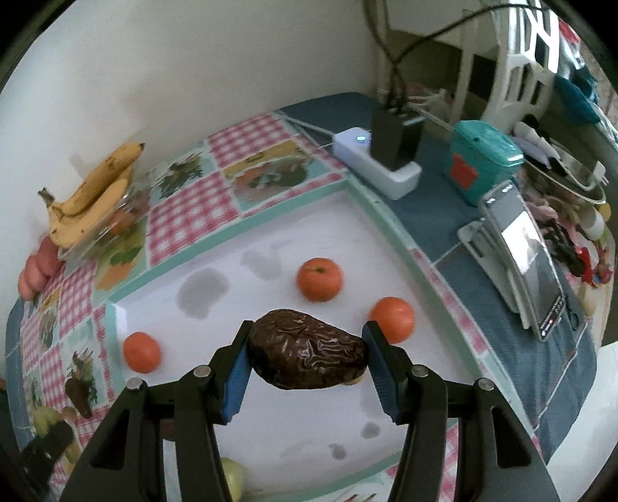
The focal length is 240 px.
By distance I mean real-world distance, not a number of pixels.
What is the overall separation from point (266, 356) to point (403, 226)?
19.7cm

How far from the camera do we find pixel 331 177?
0.843 feet

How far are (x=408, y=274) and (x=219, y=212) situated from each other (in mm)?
209

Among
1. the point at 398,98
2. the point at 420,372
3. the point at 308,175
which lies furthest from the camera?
the point at 308,175

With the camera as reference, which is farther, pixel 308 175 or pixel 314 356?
pixel 308 175

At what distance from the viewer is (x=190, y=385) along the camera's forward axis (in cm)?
6.3

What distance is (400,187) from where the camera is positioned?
0.235 m

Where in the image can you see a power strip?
(374,165)

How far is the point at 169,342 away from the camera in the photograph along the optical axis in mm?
191

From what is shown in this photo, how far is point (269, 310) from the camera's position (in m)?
0.198

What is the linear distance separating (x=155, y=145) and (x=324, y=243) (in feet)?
1.201

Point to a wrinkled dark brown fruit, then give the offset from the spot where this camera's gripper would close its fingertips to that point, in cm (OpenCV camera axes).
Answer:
[307, 354], offset (-0.1, -0.1, -3.9)

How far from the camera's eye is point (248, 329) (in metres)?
0.100

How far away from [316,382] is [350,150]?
0.836 ft

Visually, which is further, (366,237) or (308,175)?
(308,175)

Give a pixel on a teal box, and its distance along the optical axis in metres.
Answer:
(481,160), 0.186 metres

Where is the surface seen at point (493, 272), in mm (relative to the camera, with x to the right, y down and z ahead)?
(191, 8, 189)

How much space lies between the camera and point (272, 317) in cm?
10.1

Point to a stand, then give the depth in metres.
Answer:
(488, 265), 0.194 metres

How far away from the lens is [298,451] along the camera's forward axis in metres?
0.143

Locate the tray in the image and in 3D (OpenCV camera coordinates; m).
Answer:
(270,421), at (-0.029, 0.123, 0.156)

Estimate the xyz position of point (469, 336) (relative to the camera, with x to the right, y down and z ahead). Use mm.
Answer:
(144, 64, 169)
